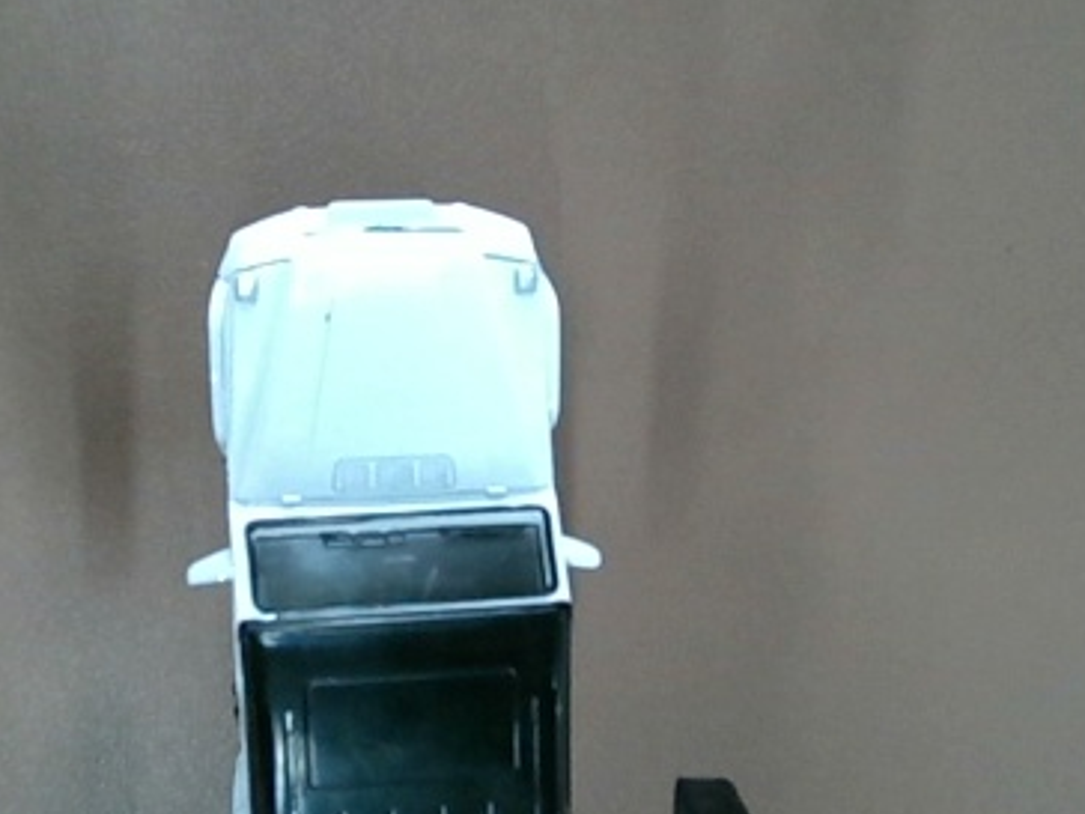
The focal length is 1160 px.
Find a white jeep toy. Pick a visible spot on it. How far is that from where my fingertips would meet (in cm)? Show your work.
Where the fingertips would meet: pixel (339, 807), depth ≈ 16.4 cm
White jeep toy: pixel (388, 594), depth ≈ 14.8 cm
Forward = object depth - fingertip depth = 14.8 - 16.4 = -1.6 cm
Right of the fingertips ≈ 0.7 cm
Down from the fingertips ≈ -3.4 cm
Distance = √(forward² + right² + down²) = √((-1.6)² + 0.7² + (-3.4)²) = 3.8 cm
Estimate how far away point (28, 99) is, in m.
0.179
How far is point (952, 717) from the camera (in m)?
0.213
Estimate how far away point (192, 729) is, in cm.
19.9
